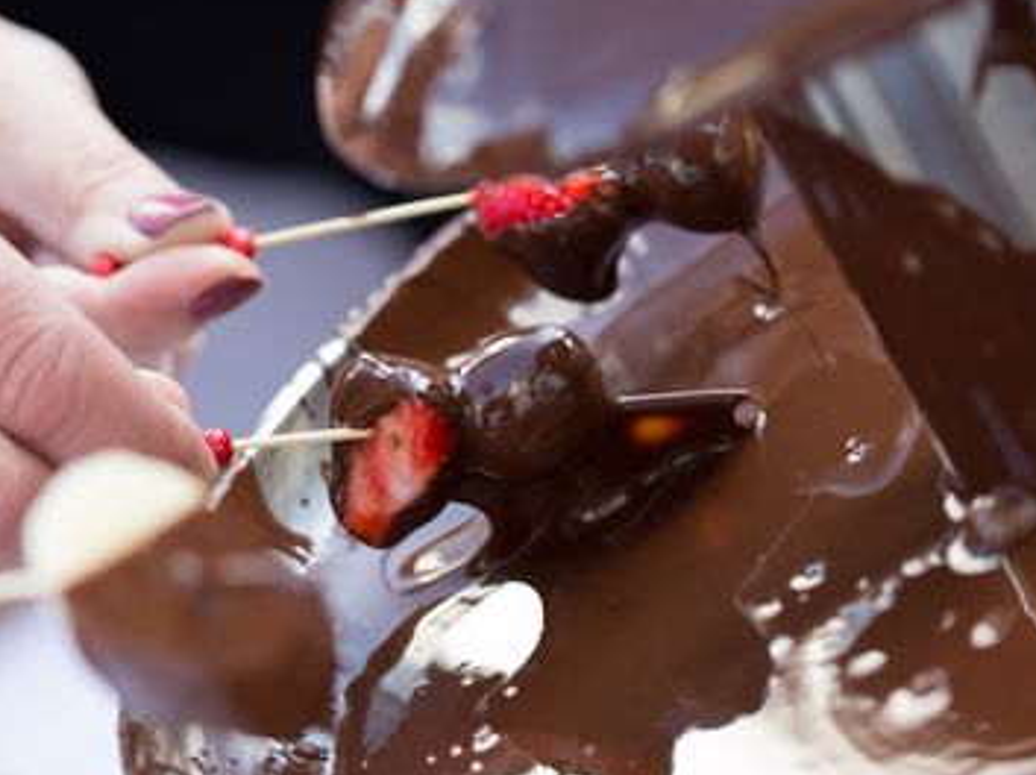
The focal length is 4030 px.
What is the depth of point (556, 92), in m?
0.61
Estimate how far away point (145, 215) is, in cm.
81.9
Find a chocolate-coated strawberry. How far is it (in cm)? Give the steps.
Location: (626, 201)
Endpoints: (491, 242), (764, 159)
Size in the image = √((764 − 491)² + (242 − 159)²) = 285 px
Real size ≈ 5.7 cm
Distance from the camera = focal length × real size ÷ size in the image = 4030 × 5.7 ÷ 285 = 80.6 cm
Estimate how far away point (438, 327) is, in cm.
82.7
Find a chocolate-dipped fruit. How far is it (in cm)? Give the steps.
Location: (515, 441)
Endpoints: (336, 456), (755, 430)
Size in the image = √((755 − 336)² + (456 − 430)²) = 420 px
Real size ≈ 7.9 cm
Distance from the camera = focal length × real size ÷ size in the image = 4030 × 7.9 ÷ 420 = 75.8 cm
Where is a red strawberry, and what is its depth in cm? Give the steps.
Location: (397, 471)
Endpoints: (362, 541), (432, 406)
Size in the image = √((432 − 362)² + (541 − 406)²) = 152 px
Real size ≈ 2.9 cm
Distance from the camera = focal length × real size ÷ size in the image = 4030 × 2.9 ÷ 152 = 76.9 cm
